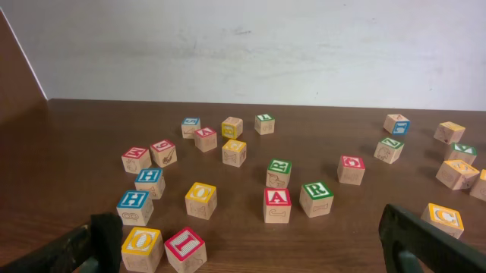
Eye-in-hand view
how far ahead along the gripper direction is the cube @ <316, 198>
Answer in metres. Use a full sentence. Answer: Depth-wise, along the approach, the cube @ <316, 198> lies in front of the fingers by 0.166 metres.
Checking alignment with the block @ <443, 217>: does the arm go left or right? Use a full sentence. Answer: To line up with the block @ <443, 217>, the gripper must shift right.
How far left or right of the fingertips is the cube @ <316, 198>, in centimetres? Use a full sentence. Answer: To line the gripper up with the cube @ <316, 198>, it needs to move 8.9 centimetres right.
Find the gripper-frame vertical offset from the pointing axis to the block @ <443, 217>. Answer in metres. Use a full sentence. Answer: The up/down move of the end effector in its own frame that lines it up with the block @ <443, 217> is 0.131 metres down.
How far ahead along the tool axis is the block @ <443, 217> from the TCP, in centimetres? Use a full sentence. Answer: For the fingertips to be even with the block @ <443, 217>, the arm must advance 13.8 centimetres.
